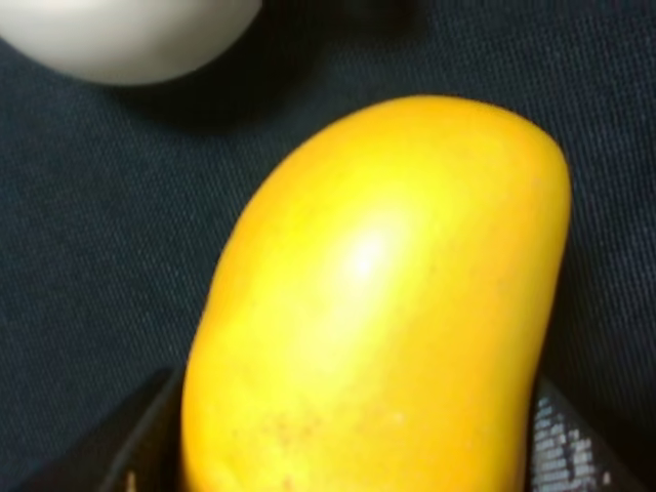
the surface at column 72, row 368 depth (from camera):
22.0 cm.
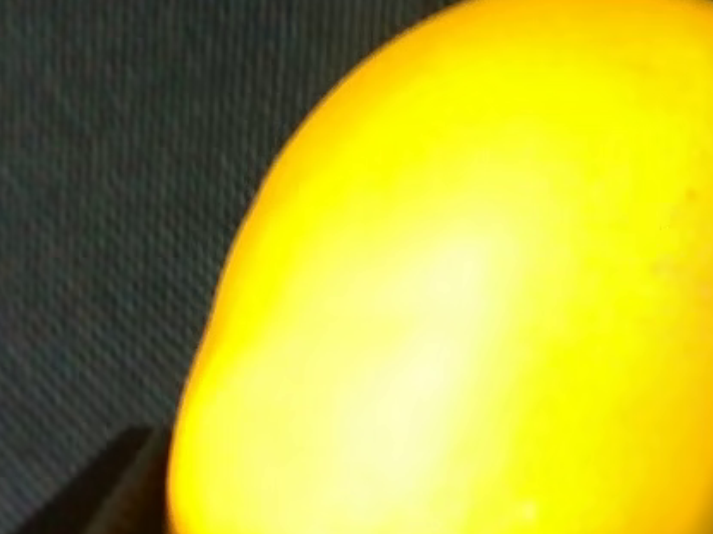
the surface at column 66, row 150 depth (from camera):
13.9 cm.
